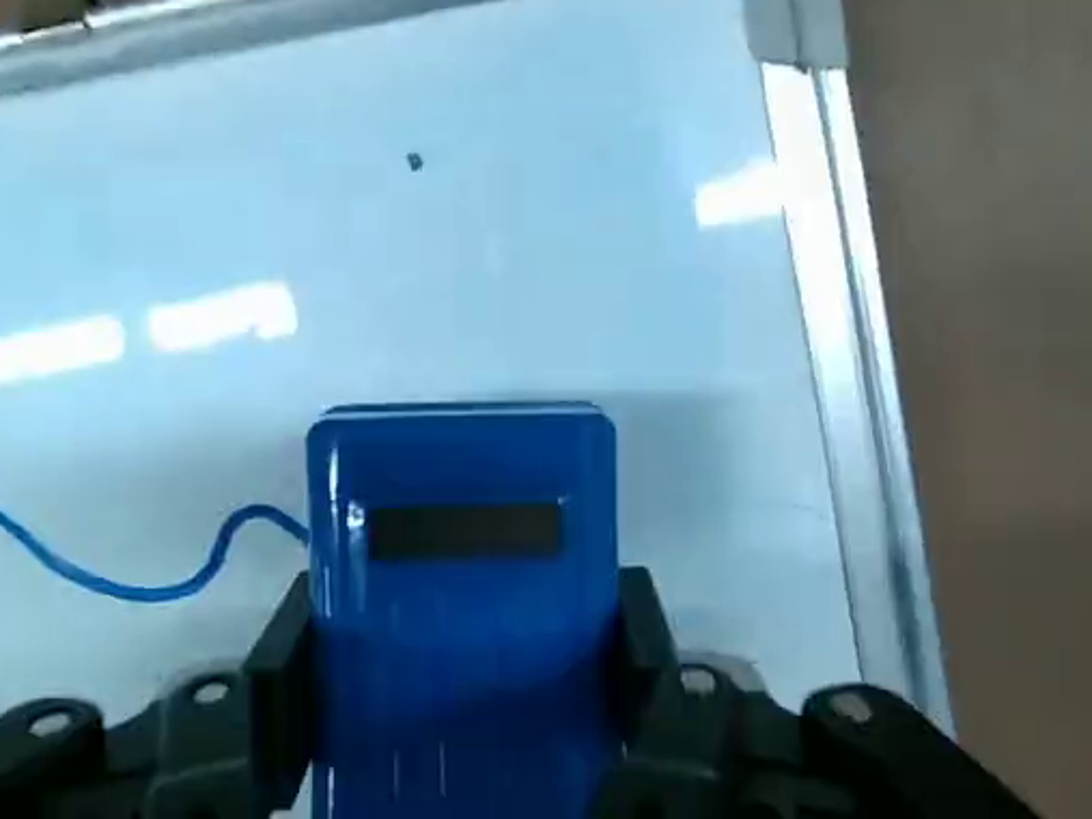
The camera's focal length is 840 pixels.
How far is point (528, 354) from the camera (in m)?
0.184
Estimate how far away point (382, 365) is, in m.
0.188
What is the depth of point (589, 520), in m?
0.132
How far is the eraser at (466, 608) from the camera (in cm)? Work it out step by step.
Real span: about 4.7 cm
Edge pixels: (315, 612), (617, 606)
Apparent span = sqrt((617 - 315)^2 + (612 - 606)^2) = 302 px
Distance from the camera = focal length * real span / apparent span = 840 * 4.7 / 302 = 13.1 cm
